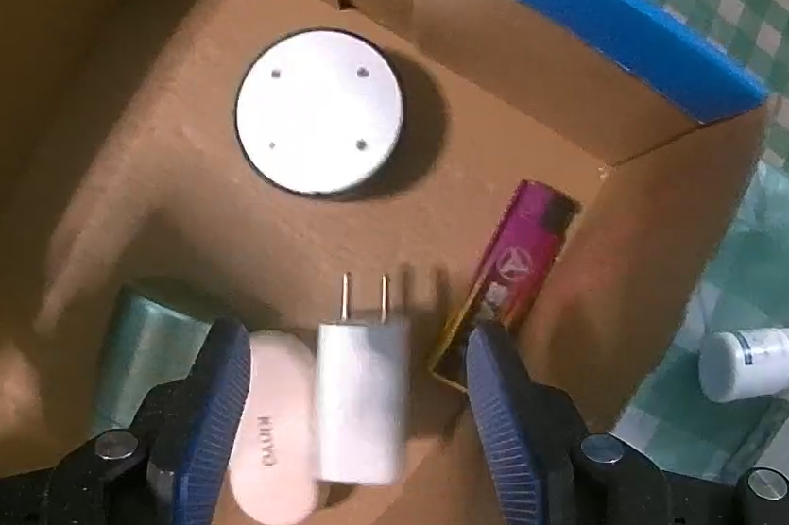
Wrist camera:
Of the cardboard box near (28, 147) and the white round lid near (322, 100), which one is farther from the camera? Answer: The cardboard box
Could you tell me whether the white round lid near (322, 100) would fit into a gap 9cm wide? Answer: Yes
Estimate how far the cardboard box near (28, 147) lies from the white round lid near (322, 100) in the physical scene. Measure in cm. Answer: 14.2cm
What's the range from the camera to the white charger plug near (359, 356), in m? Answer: 0.167m
